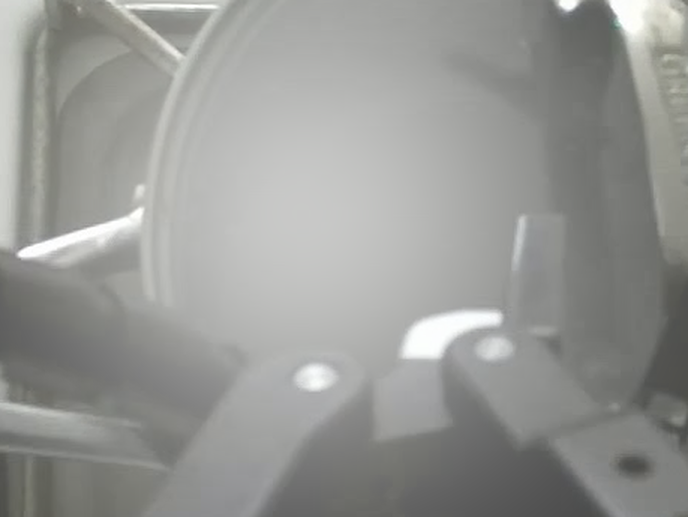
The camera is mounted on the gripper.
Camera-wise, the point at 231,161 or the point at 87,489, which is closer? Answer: point at 231,161
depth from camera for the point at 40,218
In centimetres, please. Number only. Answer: 32.1
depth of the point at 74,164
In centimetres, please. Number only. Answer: 33.4
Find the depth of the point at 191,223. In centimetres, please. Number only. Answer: 19.7
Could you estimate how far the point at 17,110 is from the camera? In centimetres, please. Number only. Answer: 33.5
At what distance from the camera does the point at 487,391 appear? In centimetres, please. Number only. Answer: 11.4
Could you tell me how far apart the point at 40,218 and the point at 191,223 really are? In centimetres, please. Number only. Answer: 13.5
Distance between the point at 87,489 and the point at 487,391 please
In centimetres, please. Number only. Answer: 21.5
